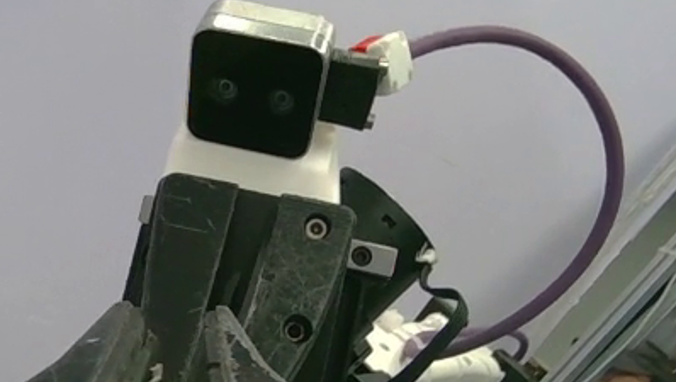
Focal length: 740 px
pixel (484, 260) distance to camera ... 88.8 centimeters
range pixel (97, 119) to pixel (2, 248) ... 17.4 centimeters
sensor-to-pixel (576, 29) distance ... 86.6 centimeters
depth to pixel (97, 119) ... 74.9 centimeters
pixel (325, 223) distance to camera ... 21.6 centimeters
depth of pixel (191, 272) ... 19.7 centimeters
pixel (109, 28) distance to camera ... 74.4 centimeters
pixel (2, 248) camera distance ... 74.2 centimeters
